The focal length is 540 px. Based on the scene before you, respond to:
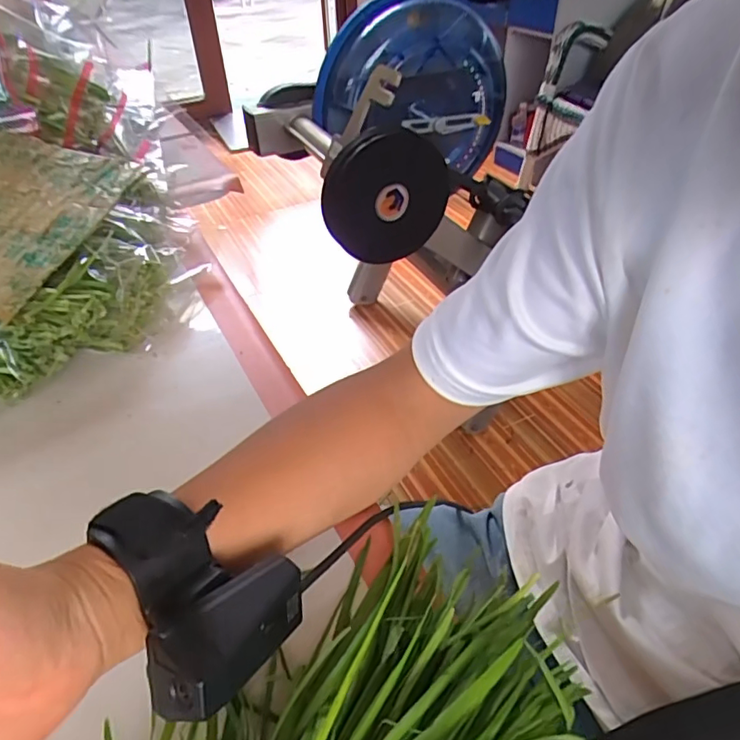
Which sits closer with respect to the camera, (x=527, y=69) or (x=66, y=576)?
(x=66, y=576)

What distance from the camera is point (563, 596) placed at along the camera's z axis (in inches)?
15.02

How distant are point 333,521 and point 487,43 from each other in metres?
1.291

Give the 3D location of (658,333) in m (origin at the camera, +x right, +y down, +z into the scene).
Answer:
(0.113, -0.014, 0.211)

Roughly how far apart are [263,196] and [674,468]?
2.406 m

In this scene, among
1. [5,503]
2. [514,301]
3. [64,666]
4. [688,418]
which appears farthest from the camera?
[5,503]

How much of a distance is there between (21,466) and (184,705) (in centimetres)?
23.9

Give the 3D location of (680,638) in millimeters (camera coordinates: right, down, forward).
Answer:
(173, 150, 299)

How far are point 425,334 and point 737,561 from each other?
17.5 cm

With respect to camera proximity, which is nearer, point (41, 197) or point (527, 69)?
point (41, 197)

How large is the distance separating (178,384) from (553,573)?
1.025 ft

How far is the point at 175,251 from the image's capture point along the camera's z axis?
0.510 meters

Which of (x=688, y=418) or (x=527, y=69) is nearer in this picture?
(x=688, y=418)

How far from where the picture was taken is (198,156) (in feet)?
2.609

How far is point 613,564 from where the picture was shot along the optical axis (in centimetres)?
33.1

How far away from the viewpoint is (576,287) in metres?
0.230

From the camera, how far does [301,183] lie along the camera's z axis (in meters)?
2.362

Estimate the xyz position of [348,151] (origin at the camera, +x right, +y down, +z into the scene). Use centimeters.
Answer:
(-3.7, -37.2, 91.4)

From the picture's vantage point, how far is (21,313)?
1.275ft

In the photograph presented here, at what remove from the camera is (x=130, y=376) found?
41.4cm

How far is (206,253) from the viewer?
1.834 feet

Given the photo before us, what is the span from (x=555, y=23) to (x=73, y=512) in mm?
2368

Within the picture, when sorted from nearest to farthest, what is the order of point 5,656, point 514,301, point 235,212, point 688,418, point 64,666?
1. point 5,656
2. point 64,666
3. point 688,418
4. point 514,301
5. point 235,212
